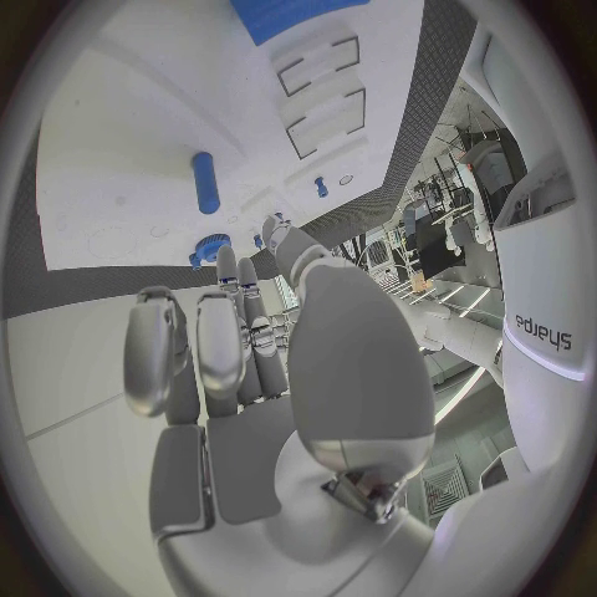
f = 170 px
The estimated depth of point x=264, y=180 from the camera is 6.9 in.
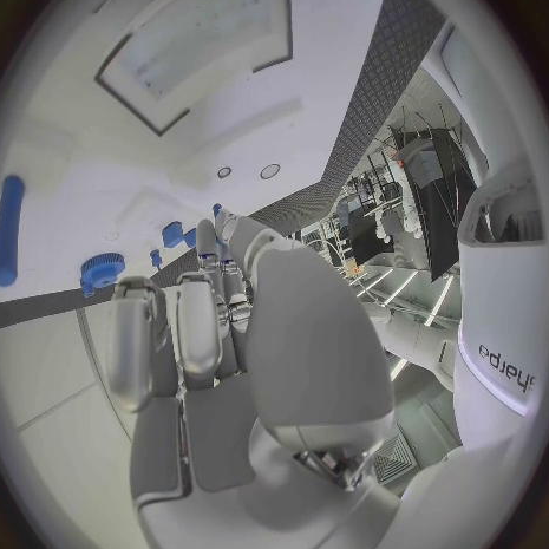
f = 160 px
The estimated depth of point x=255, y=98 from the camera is 2.9 in.
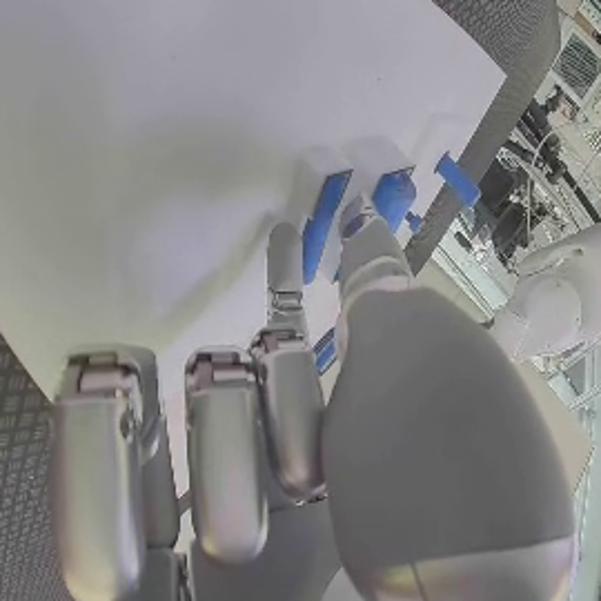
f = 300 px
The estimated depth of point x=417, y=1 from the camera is 3.8 in.
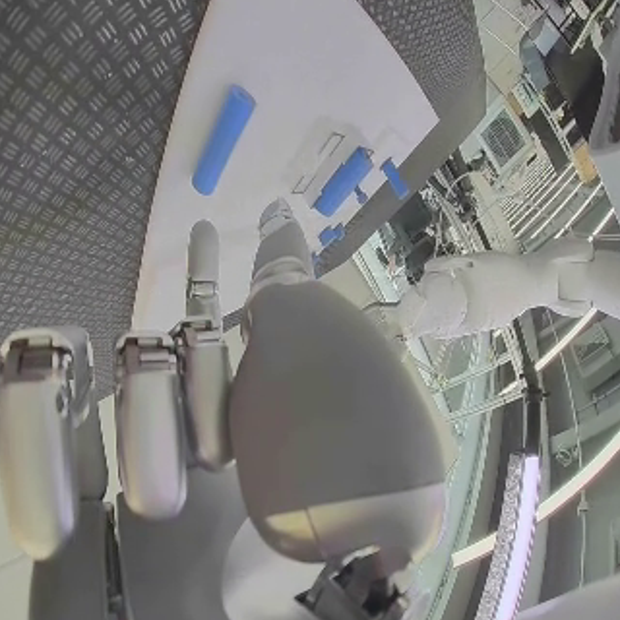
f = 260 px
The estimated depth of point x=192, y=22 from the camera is 2.8 in.
